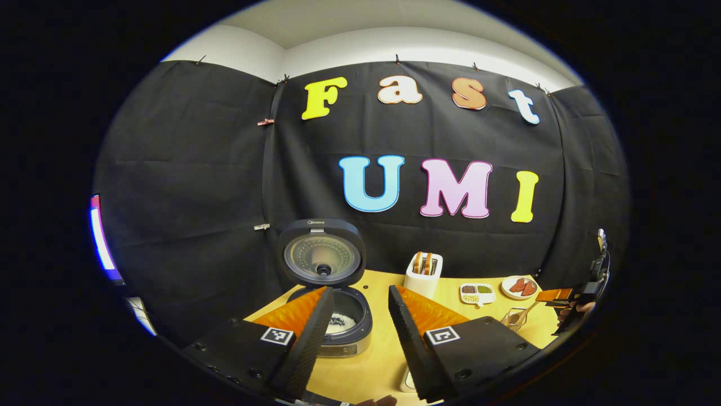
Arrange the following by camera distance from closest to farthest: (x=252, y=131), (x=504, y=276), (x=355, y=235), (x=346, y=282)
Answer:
(x=355, y=235) → (x=346, y=282) → (x=504, y=276) → (x=252, y=131)

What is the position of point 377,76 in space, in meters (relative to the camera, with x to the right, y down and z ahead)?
(0.073, -0.854, 0.794)

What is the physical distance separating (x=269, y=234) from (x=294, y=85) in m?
1.165

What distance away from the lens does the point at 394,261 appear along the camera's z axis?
3.053 feet

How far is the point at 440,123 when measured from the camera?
75.4cm

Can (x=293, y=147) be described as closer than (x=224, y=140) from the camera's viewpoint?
No

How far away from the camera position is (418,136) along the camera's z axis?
80.0cm

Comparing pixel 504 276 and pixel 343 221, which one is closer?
pixel 343 221

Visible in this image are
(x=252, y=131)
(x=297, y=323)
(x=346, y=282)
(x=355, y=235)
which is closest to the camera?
(x=297, y=323)

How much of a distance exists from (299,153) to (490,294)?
1.268 m

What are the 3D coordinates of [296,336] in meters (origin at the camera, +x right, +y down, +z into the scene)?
(-0.036, 0.078, 0.067)

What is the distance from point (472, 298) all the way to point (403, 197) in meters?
0.620

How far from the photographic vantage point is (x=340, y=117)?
89.2 centimetres

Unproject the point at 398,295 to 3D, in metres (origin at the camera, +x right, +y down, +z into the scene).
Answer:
(0.026, 0.078, 0.125)

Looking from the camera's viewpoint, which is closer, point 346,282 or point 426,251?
point 346,282

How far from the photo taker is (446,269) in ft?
2.786

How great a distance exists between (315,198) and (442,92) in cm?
96.8

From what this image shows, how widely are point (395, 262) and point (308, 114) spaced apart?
109.5cm

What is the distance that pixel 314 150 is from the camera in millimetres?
962

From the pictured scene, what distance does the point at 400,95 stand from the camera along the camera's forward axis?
2.567 feet

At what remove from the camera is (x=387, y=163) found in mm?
865

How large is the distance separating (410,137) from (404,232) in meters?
0.531

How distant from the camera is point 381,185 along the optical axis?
2.933 ft
